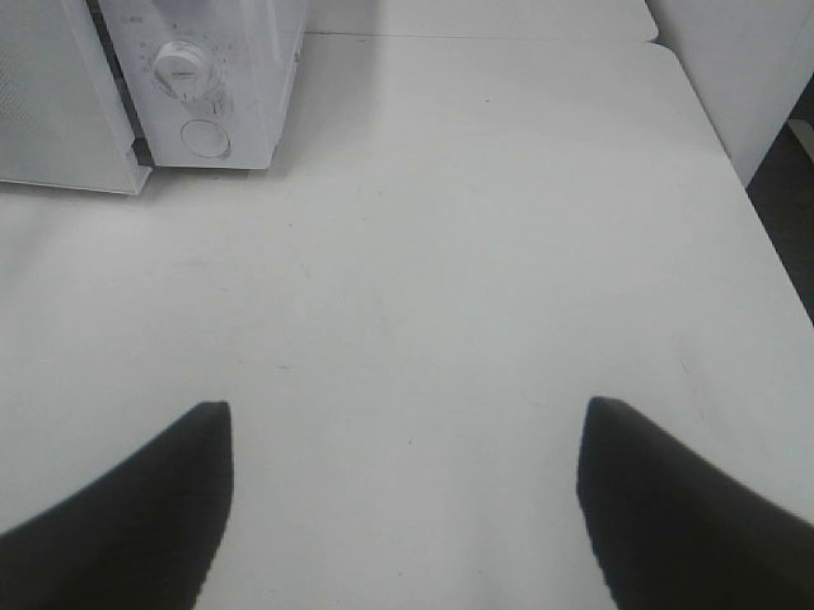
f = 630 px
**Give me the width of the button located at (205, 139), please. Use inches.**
Approximately 1.4 inches.

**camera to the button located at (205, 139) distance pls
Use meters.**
I'd say 0.493 meters.

